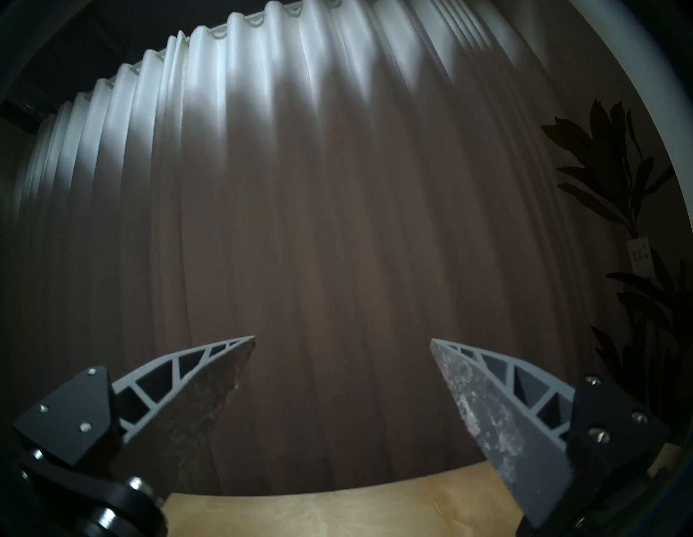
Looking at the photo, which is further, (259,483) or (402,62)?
(402,62)

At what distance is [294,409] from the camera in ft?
3.053

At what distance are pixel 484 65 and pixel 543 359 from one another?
1284mm

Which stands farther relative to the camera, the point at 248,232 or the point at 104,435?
the point at 248,232

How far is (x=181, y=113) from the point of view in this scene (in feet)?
3.957

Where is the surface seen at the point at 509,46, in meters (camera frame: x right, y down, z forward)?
(0.866, -1.144, 1.103)

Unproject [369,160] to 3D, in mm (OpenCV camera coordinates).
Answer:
(108, -428, 1046)

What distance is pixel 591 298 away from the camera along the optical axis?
34.26 inches

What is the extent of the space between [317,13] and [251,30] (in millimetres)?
408

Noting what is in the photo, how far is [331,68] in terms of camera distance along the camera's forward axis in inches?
44.56

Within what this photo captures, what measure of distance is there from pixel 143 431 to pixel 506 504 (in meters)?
0.439

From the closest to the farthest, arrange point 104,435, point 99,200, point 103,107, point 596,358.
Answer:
point 104,435
point 596,358
point 99,200
point 103,107

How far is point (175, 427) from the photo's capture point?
0.062 meters

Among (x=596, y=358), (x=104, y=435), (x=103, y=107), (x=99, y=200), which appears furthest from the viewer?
(x=103, y=107)

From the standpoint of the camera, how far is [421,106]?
1095 mm

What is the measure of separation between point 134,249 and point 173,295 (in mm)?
307

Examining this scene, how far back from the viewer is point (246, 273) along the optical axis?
3.326ft

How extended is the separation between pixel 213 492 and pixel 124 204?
1325 millimetres

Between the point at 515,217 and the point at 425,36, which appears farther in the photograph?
the point at 425,36

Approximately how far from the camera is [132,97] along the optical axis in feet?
4.310

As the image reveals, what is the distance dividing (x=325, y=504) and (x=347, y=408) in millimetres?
571

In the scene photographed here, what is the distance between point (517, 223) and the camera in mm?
941

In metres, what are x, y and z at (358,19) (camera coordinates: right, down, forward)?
(0.081, -1.300, 1.190)
